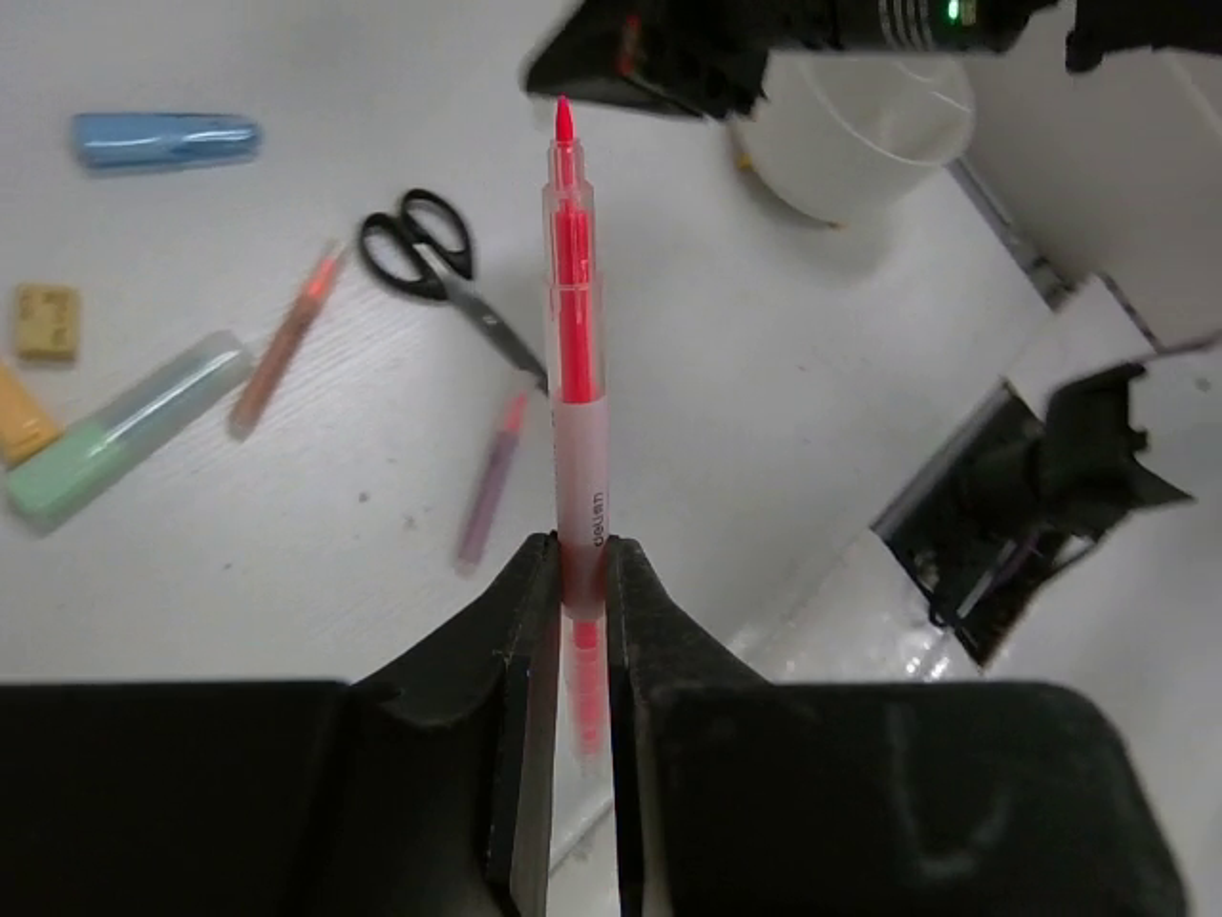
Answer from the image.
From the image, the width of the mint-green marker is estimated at 27 mm.
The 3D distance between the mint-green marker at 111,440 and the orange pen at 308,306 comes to 114 mm.
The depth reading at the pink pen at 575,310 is 120 mm.
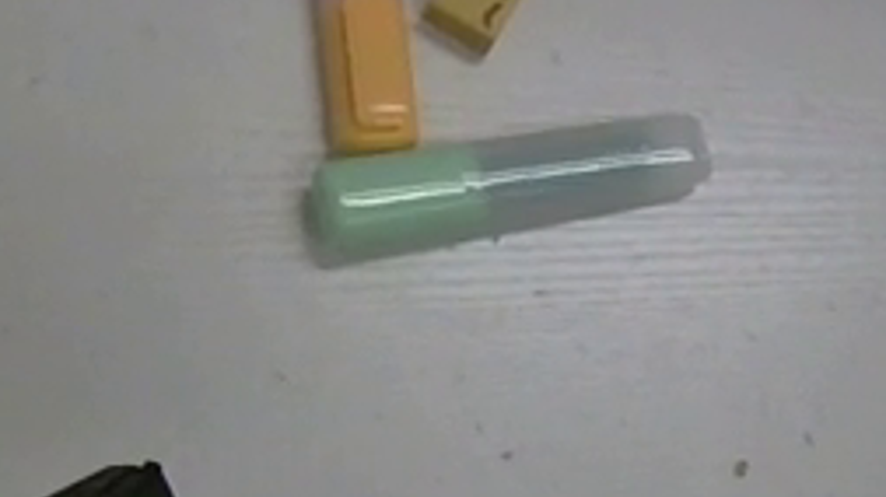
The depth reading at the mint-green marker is 382 mm.
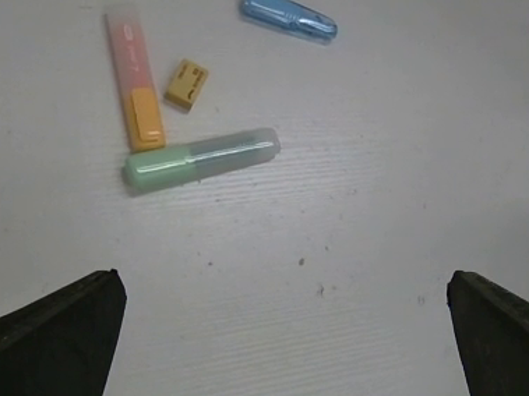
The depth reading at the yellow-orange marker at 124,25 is 405 mm.
